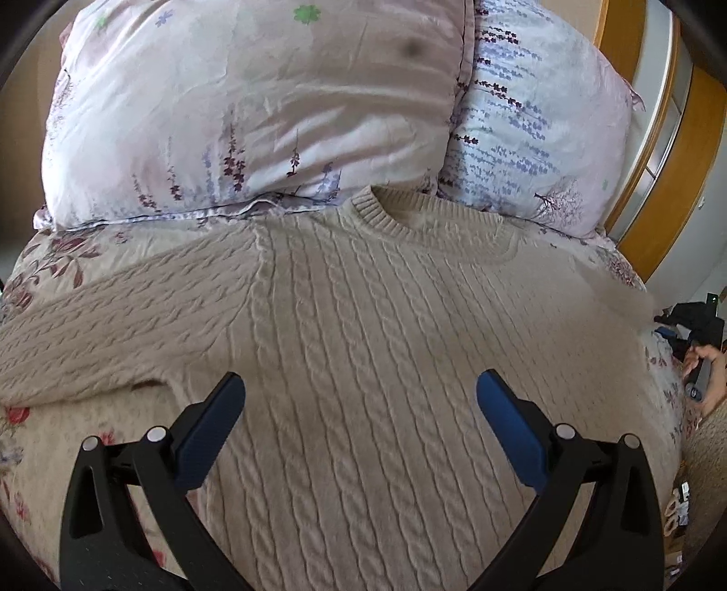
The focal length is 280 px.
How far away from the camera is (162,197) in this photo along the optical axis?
8.28 inches

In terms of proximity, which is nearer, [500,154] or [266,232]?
[266,232]

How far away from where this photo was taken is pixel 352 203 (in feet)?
0.865

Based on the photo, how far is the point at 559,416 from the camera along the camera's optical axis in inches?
6.39

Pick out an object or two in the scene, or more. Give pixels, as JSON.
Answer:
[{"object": "cream cable-knit sweater", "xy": [363, 318]}, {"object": "bed", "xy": [27, 454]}]

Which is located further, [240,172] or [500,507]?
[240,172]

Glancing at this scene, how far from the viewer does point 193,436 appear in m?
0.063

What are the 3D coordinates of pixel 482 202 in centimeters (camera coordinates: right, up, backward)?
(16.7, 13.0, -34.3)

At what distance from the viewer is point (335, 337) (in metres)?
0.181

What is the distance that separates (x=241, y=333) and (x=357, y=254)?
0.410ft

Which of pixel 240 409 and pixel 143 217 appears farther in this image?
pixel 143 217

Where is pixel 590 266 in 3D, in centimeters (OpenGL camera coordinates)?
(39.3, 5.3, -35.8)

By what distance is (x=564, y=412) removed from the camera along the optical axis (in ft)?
0.542

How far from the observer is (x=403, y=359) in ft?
0.588

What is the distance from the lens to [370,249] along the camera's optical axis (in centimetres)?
25.2

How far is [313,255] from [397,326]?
9.2 centimetres

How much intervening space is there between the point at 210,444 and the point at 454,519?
0.426 feet

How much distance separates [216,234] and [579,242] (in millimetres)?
594
